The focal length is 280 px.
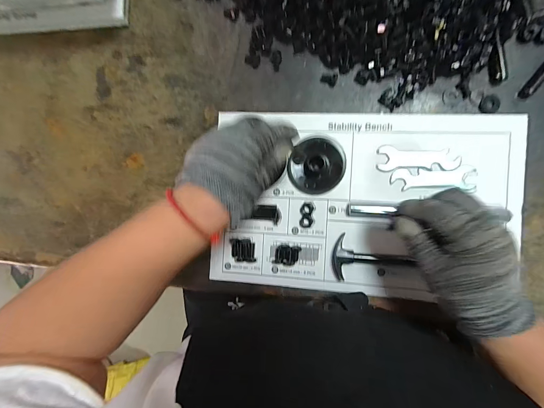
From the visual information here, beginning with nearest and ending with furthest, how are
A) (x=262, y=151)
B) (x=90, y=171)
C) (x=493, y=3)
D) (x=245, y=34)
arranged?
(x=262, y=151), (x=493, y=3), (x=245, y=34), (x=90, y=171)

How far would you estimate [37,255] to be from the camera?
0.429 meters

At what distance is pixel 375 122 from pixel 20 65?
541 millimetres

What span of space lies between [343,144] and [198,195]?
208 mm

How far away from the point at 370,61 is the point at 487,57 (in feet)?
0.427

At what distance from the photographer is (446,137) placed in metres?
0.343

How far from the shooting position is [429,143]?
1.135 ft

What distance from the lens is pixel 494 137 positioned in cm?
33.1

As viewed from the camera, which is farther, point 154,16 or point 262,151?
point 154,16

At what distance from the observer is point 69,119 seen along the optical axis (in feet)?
1.387

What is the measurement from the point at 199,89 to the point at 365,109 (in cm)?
22.6

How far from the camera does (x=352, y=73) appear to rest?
359mm

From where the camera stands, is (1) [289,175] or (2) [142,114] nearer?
(1) [289,175]

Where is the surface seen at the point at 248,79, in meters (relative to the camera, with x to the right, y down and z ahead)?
(-0.032, -0.170, 0.384)

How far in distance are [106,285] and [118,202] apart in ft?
0.671

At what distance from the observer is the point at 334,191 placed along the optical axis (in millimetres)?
360

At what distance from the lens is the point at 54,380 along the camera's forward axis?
20.9cm

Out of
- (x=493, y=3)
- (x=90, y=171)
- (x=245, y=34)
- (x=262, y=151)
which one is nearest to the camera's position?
(x=262, y=151)

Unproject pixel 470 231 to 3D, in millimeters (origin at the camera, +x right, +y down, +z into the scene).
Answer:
(159, 22, 224)

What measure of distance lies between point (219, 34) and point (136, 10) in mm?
131

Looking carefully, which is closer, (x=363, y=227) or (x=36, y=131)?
(x=363, y=227)

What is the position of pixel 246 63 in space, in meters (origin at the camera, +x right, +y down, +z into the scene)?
(-0.034, -0.192, 0.382)

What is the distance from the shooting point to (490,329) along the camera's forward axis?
0.225 metres
